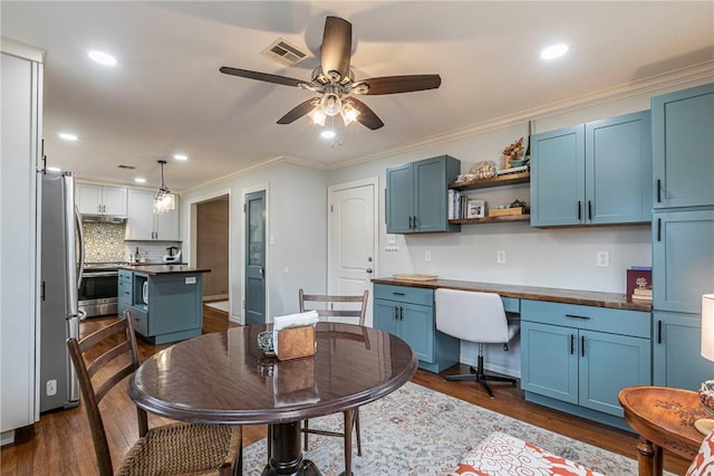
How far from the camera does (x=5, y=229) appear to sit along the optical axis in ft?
6.60

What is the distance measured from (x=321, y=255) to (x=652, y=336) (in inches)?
147

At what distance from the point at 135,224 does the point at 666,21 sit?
7.70m

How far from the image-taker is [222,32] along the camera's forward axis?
194cm

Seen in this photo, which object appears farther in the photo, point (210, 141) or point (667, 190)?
point (210, 141)

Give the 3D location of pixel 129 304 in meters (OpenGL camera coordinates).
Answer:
(-3.19, -0.93, -4.75)

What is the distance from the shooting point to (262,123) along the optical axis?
334 cm

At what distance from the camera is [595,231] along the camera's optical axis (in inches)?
108

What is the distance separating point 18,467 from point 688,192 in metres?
4.20

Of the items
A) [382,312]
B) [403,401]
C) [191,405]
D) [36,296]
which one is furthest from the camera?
[382,312]

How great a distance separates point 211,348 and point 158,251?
6576mm

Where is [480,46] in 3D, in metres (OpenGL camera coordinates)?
(0.76, 1.18, -2.07)

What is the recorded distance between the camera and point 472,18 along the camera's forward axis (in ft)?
5.98

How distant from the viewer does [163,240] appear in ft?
22.9

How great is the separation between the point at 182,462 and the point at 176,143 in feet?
12.1

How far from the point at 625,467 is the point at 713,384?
964 millimetres

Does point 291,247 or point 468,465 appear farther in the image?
point 291,247

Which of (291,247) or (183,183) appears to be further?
(183,183)

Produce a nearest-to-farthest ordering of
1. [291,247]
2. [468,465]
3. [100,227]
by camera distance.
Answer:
[468,465] < [291,247] < [100,227]

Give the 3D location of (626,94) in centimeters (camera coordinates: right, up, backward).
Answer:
(208, 111, -260)

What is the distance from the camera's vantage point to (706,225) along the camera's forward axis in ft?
6.45

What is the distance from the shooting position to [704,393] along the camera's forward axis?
125cm

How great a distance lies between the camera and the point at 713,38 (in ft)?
6.62
